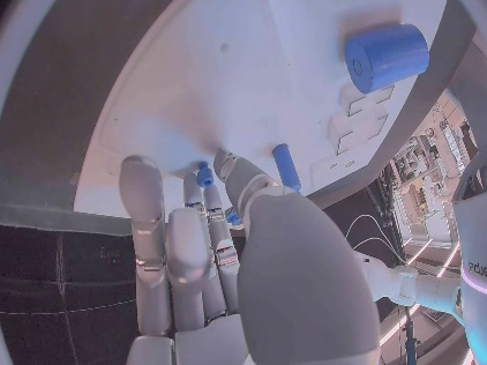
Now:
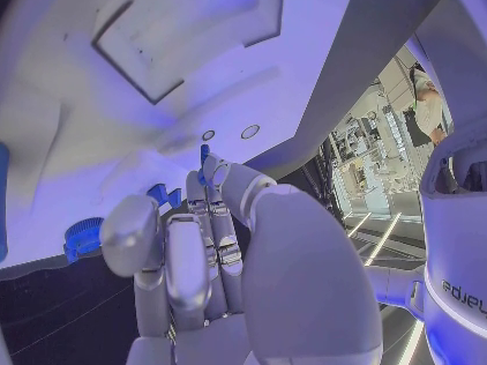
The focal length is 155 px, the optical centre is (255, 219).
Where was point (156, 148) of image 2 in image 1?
[310, 168]
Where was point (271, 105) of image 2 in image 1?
[361, 150]
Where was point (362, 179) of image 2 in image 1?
[423, 202]
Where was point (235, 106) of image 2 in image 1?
[348, 152]
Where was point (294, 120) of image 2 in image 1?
[369, 155]
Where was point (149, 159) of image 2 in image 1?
[303, 173]
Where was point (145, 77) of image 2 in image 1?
[340, 147]
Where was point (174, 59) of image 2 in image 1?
[348, 142]
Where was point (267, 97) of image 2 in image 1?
[360, 147]
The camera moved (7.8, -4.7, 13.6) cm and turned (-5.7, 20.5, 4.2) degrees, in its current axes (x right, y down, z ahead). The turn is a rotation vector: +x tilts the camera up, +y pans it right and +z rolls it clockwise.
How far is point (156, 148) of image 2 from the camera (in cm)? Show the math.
In image 1: (310, 168)
Lens distortion: too large to triangulate
Depth ≈ 10.8 cm
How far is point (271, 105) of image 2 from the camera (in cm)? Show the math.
In image 1: (361, 150)
Lens distortion: too large to triangulate
Depth ≈ 14.3 cm
